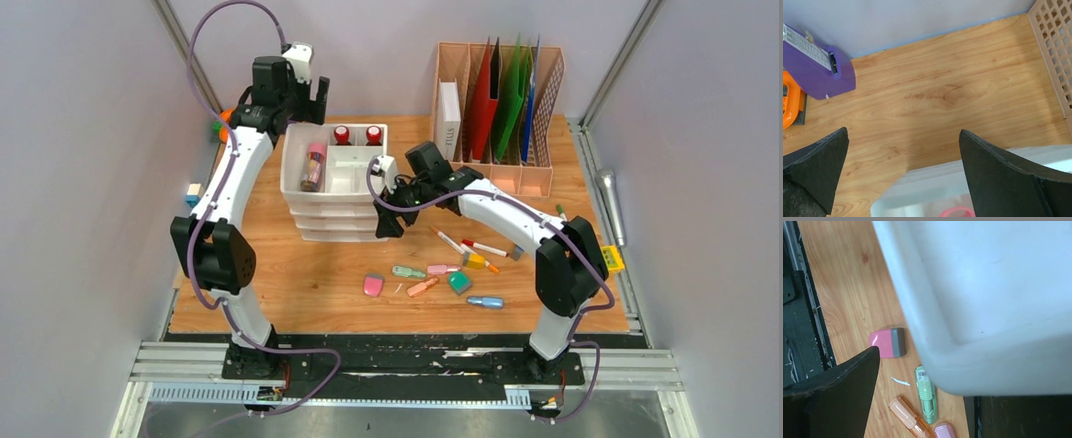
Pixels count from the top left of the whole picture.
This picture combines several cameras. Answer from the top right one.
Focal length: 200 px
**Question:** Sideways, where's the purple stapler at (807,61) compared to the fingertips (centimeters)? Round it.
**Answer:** Left 17 cm

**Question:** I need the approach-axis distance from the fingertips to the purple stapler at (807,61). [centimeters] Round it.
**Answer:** Approx. 20 cm

